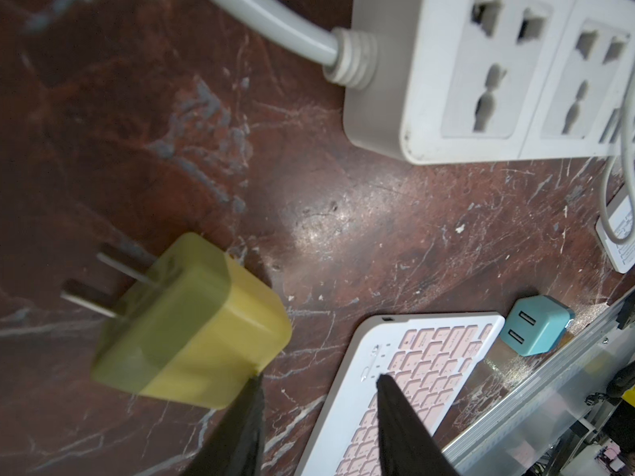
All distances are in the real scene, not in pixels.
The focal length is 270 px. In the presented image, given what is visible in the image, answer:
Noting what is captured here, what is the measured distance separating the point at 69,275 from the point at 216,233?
4.3cm

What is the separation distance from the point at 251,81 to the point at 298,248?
58mm

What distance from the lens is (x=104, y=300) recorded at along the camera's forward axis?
0.291 ft

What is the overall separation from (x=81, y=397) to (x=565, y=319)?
0.302 metres

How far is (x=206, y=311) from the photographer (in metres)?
0.076

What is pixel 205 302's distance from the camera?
0.247ft

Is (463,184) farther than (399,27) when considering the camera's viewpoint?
Yes

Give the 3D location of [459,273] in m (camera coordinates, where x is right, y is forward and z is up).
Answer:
(0.090, 0.169, -0.021)

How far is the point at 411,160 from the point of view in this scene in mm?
77

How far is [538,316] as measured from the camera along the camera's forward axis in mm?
207

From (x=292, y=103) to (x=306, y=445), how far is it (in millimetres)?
194

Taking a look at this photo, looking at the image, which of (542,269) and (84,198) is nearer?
(84,198)

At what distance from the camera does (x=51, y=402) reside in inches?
3.78

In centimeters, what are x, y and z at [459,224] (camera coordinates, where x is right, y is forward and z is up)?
(7.9, 14.9, 0.7)

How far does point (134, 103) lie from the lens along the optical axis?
71mm

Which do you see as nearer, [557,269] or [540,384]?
[557,269]

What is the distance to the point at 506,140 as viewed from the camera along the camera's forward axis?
89 mm
